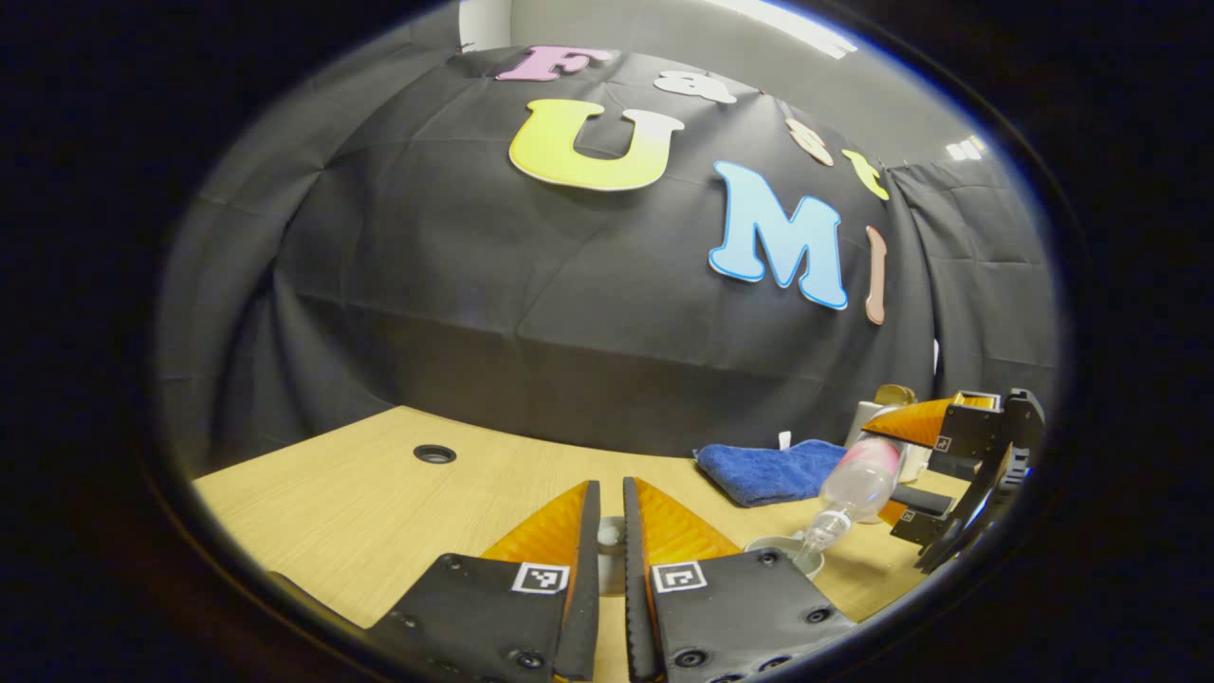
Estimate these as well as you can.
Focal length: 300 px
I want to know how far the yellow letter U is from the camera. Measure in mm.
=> 463 mm
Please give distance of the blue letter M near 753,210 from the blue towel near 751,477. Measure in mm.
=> 589 mm
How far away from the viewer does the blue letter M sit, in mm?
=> 536 mm
